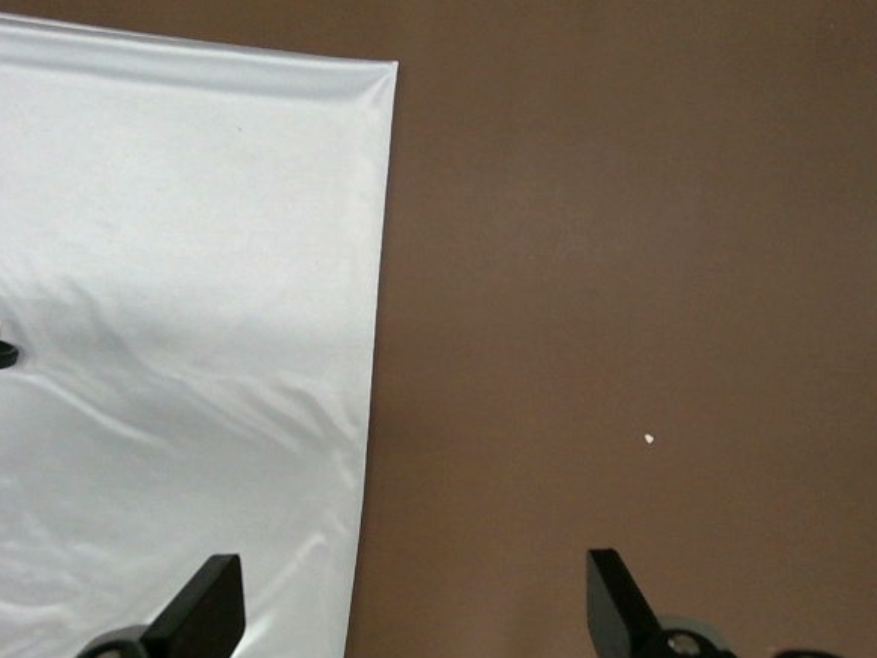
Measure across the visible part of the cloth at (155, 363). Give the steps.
Actual size ≈ 60.9 cm
Endpoints: (135, 623), (182, 41)
Apparent size = √((182 - 135)² + (623 - 41)²) = 584 px
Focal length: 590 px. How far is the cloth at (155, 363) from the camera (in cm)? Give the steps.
Distance = focal length · actual size / apparent size = 590 · 60.9 / 584 = 61.5 cm
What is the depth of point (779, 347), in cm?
62.2
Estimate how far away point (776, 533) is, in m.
0.650
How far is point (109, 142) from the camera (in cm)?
56.9
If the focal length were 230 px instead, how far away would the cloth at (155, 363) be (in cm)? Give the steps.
Distance = focal length · actual size / apparent size = 230 · 60.9 / 584 = 24.0 cm
